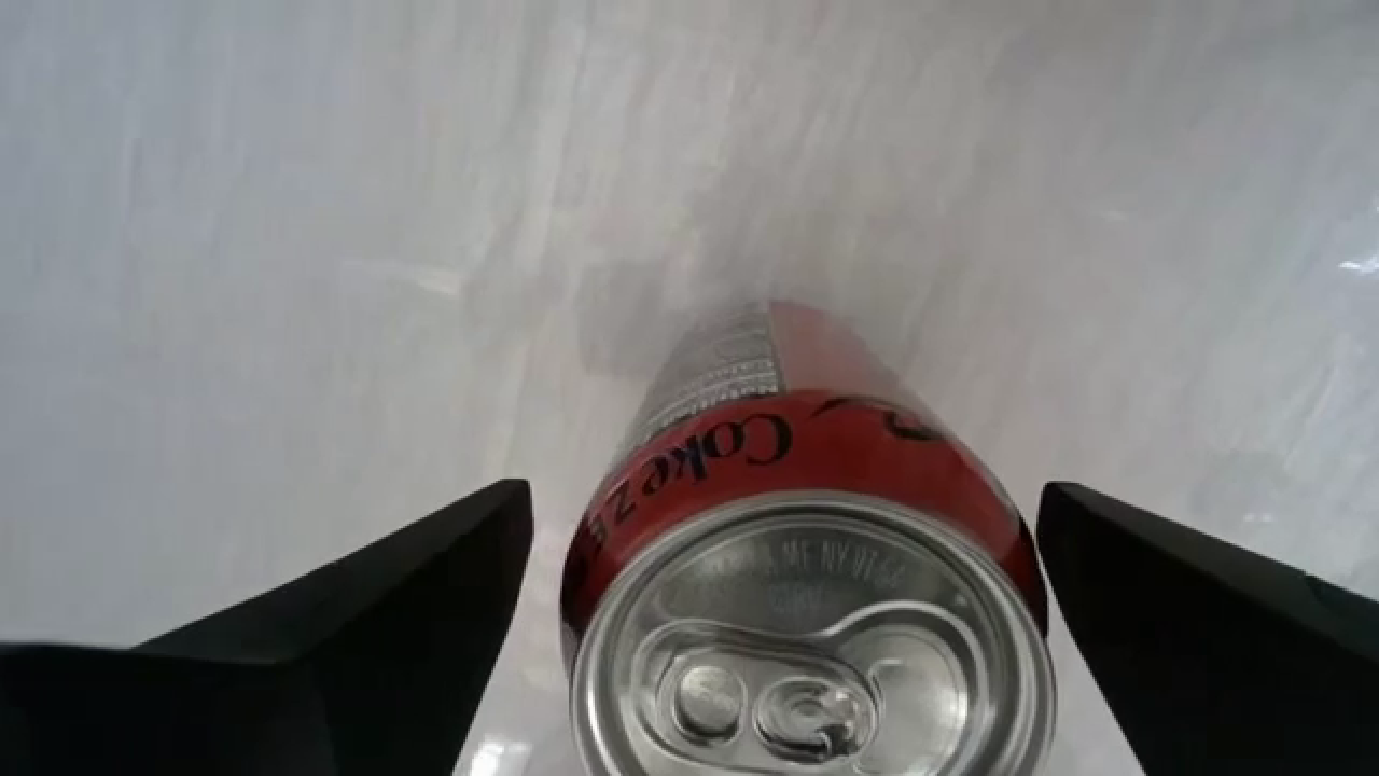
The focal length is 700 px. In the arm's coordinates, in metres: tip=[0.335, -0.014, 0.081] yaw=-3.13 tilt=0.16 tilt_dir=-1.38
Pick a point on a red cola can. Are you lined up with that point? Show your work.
Red cola can: at (809, 583)
Spot straight below the gripper: (760, 517)
Error right in the picture ≈ 0.004 m
Error up in the picture ≈ 0.003 m
Picture right, in the arm's axes = (cos(yaw), sin(yaw)) = (cos(-3.13), sin(-3.13)) = (-1.000, -0.012)
Picture up, in the arm's axes = (-sin(yaw), cos(yaw)) = (0.012, -1.000)
Move = error right × picture right + error up × picture up = 0.004 × (-1.000, -0.012) + 0.003 × (0.012, -1.000) = (-0.004, -0.003) m
Goal = tip + move = (0.335, -0.014) + (-0.004, -0.003) = (0.331, -0.017) m
Length of the move = √((-0.004)² + (-0.003)²) = 0.005 m
Lined up (within 0.02 m)? 0.005 < 0.02, so yes
